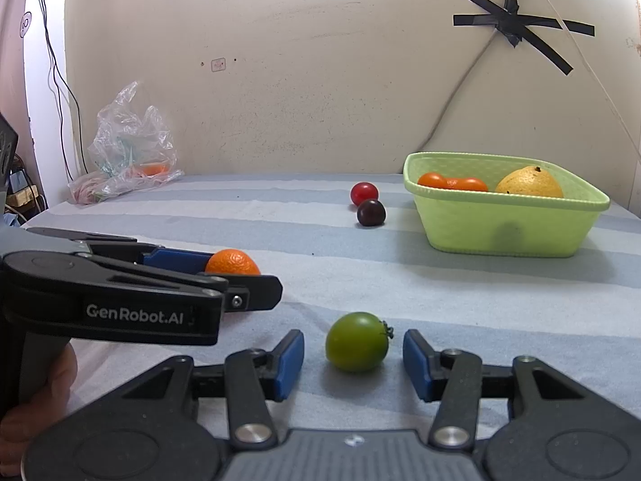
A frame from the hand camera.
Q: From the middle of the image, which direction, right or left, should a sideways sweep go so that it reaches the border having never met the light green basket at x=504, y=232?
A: Left
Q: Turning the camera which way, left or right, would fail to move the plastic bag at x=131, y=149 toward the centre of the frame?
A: Right
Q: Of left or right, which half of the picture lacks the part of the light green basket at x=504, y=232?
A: Left
